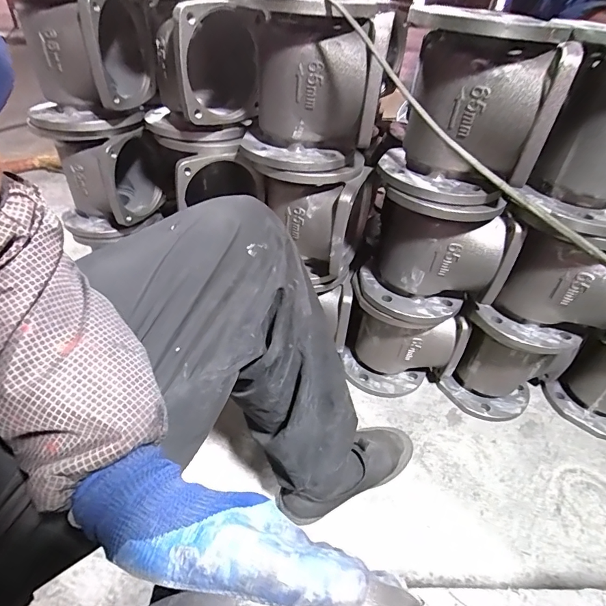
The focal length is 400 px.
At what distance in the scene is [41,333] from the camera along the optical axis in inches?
9.59

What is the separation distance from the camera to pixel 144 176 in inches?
32.27

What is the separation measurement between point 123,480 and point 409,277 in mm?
501

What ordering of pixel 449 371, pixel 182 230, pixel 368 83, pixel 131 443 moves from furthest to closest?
1. pixel 449 371
2. pixel 368 83
3. pixel 182 230
4. pixel 131 443

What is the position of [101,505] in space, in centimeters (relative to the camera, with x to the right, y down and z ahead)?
(-11.0, 11.0, 21.9)

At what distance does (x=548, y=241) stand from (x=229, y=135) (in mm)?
498

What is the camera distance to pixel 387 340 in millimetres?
721

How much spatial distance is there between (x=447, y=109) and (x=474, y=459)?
1.794 feet

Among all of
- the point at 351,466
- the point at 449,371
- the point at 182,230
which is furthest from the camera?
the point at 449,371

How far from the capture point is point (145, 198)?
817mm

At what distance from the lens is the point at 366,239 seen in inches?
32.29

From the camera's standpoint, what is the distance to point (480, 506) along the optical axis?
615mm

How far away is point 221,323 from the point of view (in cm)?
32.9

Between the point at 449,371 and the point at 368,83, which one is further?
the point at 449,371

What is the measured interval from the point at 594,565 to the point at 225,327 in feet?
2.04

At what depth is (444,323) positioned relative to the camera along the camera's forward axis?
69.1cm

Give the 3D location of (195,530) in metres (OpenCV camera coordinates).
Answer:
(-0.054, 0.114, 0.201)

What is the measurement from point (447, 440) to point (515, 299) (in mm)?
272

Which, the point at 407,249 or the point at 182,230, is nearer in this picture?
the point at 182,230

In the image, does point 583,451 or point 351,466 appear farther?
point 583,451

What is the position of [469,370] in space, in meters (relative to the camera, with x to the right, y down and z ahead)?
(0.311, 0.126, 0.750)

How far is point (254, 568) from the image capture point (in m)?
0.18

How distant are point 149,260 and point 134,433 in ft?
0.49
